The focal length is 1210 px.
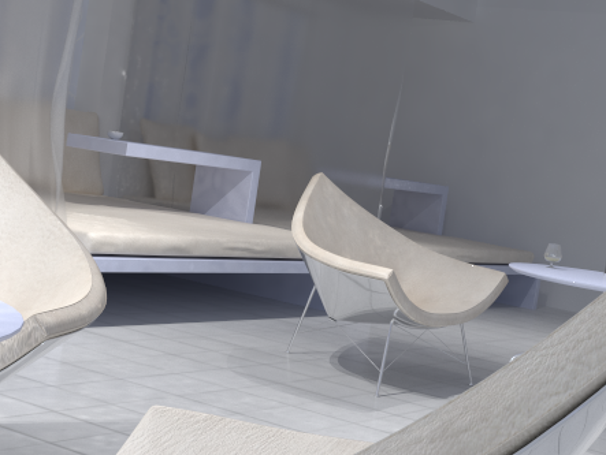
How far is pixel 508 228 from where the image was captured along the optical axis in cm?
885

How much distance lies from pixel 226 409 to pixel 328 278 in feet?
2.62

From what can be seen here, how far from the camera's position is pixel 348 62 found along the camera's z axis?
663 cm

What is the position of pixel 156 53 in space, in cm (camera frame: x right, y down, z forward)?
(-87, -105, 744)

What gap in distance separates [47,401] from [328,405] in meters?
0.96

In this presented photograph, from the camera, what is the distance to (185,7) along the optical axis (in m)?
7.34

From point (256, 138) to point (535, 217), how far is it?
2.64 metres

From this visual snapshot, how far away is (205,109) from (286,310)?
1.49 m

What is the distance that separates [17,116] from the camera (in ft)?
15.9

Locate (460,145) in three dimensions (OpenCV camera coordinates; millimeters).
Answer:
(1190, -621, 9113)

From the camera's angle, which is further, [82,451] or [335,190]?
[335,190]

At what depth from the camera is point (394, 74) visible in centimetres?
648

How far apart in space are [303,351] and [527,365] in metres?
4.32

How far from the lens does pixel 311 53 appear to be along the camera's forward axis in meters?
6.80

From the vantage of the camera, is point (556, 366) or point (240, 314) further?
point (240, 314)

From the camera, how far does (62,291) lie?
2.61m

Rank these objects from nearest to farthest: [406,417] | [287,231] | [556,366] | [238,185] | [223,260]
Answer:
[556,366] → [406,417] → [223,260] → [287,231] → [238,185]

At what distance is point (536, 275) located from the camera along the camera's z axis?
4.15 metres

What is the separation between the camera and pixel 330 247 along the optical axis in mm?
4810

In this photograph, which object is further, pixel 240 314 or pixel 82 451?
pixel 240 314

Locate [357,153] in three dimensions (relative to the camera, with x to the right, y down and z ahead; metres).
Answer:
(0.30, -0.40, 6.57)

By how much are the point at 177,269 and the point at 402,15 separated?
2096mm

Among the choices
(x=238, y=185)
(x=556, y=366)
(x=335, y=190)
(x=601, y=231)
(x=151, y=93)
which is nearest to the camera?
(x=556, y=366)
